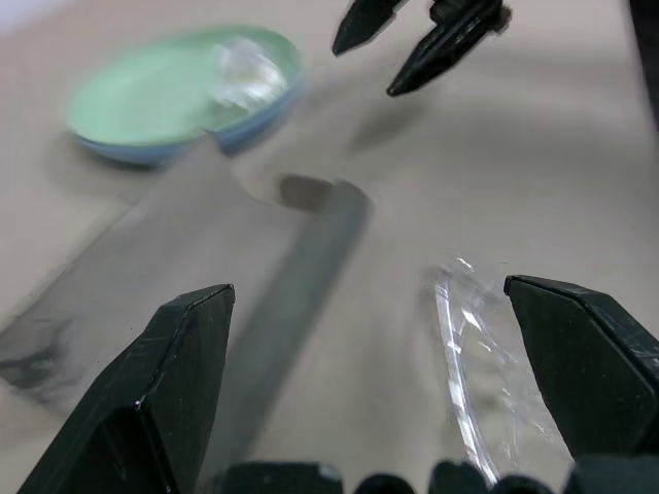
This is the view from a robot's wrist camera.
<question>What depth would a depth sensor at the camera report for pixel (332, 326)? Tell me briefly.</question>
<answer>Depth: 195 mm.</answer>
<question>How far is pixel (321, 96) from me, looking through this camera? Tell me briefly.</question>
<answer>Looks like 330 mm.</answer>
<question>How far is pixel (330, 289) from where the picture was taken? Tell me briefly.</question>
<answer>Estimated at 208 mm.</answer>
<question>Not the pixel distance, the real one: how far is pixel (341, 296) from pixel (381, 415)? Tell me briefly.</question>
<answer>62 mm or so.</answer>
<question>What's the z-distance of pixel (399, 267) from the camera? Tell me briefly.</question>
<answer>Maybe 215 mm.</answer>
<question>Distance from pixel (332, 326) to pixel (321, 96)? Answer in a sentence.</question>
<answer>I'd say 211 mm.</answer>
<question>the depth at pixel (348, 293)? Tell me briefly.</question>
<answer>About 206 mm.</answer>
